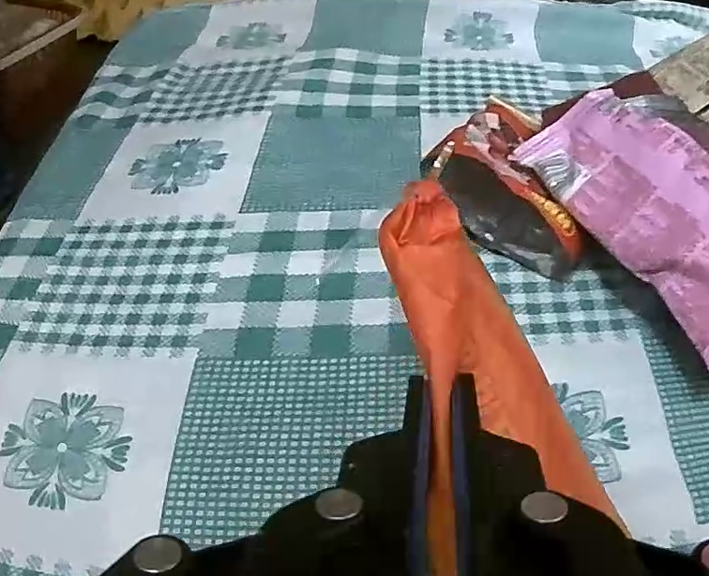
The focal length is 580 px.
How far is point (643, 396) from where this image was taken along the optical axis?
0.178 metres

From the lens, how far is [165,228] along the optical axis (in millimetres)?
240

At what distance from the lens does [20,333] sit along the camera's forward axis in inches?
7.89

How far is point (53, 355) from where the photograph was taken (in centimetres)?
19.5

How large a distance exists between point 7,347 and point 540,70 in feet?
1.091

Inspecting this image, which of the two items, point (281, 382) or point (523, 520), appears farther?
point (281, 382)

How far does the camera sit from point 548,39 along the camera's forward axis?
14.39 inches

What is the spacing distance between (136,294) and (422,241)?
128mm

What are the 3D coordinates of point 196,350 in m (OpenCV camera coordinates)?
(-0.055, 0.022, 0.197)

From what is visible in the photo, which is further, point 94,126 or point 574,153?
point 94,126

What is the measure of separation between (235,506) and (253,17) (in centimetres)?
34.3

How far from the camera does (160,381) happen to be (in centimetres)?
18.8

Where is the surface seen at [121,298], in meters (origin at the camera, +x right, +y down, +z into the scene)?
(-0.091, 0.005, 0.213)

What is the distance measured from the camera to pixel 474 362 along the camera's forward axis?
0.131 m

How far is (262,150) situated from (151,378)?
0.133 meters

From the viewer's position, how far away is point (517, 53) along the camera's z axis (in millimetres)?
354

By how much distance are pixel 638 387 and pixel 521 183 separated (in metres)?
0.091

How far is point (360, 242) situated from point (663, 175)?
0.119 meters

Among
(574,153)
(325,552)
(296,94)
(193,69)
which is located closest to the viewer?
(325,552)

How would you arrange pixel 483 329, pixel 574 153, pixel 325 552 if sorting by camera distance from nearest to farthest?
1. pixel 325 552
2. pixel 483 329
3. pixel 574 153

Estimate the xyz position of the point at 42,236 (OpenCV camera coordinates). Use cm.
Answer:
(-14.4, -2.1, 23.8)

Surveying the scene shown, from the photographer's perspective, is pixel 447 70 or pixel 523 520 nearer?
pixel 523 520

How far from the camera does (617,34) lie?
14.60 inches
